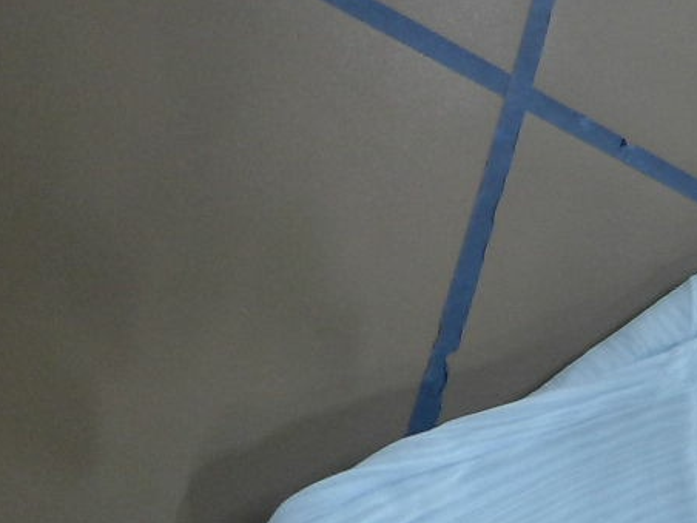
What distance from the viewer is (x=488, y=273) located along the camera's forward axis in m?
0.246

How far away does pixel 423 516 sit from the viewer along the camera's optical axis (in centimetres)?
21.5

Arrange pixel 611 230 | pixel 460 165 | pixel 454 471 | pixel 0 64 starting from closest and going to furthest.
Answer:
1. pixel 0 64
2. pixel 454 471
3. pixel 460 165
4. pixel 611 230

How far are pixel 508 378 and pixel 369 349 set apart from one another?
0.169 feet

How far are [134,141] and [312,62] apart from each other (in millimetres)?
61

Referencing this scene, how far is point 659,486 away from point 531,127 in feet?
0.448

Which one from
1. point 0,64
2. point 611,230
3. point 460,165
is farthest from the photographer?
point 611,230

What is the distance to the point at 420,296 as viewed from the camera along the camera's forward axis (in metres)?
0.236

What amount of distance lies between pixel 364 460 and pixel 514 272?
86 millimetres

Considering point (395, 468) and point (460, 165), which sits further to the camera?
point (460, 165)

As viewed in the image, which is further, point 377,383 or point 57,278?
point 377,383

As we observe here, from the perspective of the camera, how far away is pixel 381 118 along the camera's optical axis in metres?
0.236

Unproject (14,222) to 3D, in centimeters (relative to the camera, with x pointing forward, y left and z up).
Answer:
(19.5, 8.8, 1.0)

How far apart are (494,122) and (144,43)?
120mm

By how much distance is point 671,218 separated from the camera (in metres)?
0.279

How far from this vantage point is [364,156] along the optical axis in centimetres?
23.3

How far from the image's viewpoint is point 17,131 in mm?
196

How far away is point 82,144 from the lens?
0.202m

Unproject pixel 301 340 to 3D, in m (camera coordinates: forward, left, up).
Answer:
(0.220, 0.014, -0.024)

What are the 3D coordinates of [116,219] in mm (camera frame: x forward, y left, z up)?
(204, 65, 12)

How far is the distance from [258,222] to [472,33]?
4.15 inches

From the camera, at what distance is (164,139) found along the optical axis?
0.210 meters
